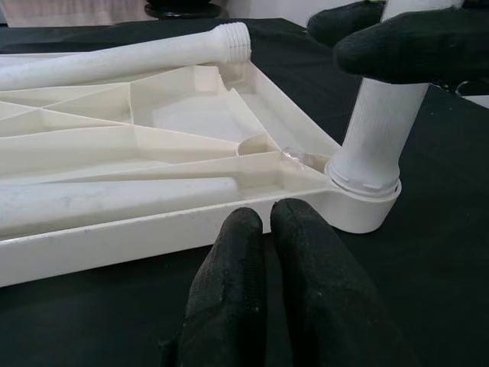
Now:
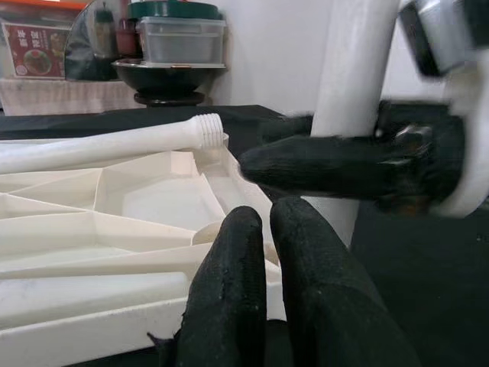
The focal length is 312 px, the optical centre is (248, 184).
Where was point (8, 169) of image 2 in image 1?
[33, 83]
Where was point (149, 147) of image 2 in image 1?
[173, 61]
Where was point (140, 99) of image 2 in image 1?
[151, 11]
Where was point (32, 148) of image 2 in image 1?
[54, 61]
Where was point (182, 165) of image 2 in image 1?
[206, 81]
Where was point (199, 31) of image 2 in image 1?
out of view
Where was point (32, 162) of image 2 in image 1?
[56, 76]
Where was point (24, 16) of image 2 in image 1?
out of view
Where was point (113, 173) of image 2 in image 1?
[139, 88]
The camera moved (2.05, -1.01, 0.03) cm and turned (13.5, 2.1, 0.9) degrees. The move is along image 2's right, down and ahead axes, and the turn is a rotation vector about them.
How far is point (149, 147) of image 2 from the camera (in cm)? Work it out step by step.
Same point in image 1: (173, 61)
Lens distortion: small
Corrected for the turn = (173, 61) rotated by (-13.5, -2.1, -0.9) degrees = (164, 141)
Parallax in x = 164 - 149 = 15 px
Pixels from centre = 164 - 248 = -84 px
Depth = (focal length × move right - pixels from centre × move ahead) / parallax = (312 × 2.05 - (-84) × 0.03) / 15 = (639.6 - (-2.52)) / 15 = 642.12 / 15 = 42.8 cm
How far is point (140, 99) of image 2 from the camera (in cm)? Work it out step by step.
Same point in image 1: (151, 11)
Lens distortion: small
Corrected for the turn = (151, 11) rotated by (-13.5, -2.1, -0.9) degrees = (146, 98)
Parallax in x = 146 - 140 = 6 px, too small to triangulate
Estimated depth ≈ 107.4 cm
